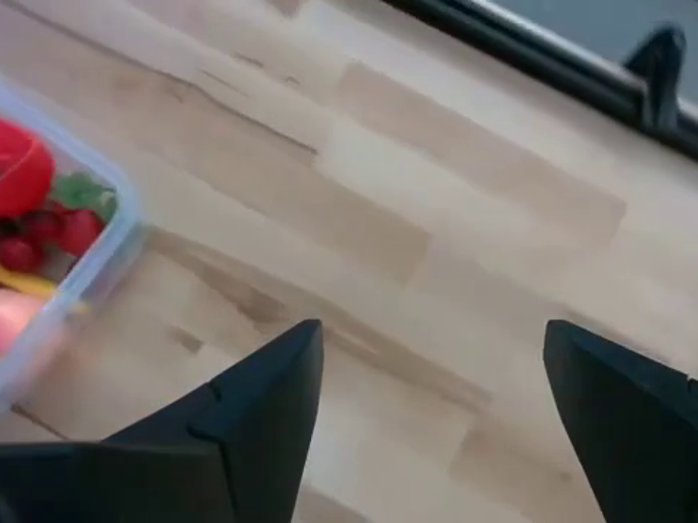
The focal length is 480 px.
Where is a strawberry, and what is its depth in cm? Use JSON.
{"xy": [82, 224], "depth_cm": 27.7}
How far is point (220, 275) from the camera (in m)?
0.31
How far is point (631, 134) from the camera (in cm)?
34.6
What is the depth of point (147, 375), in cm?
29.1
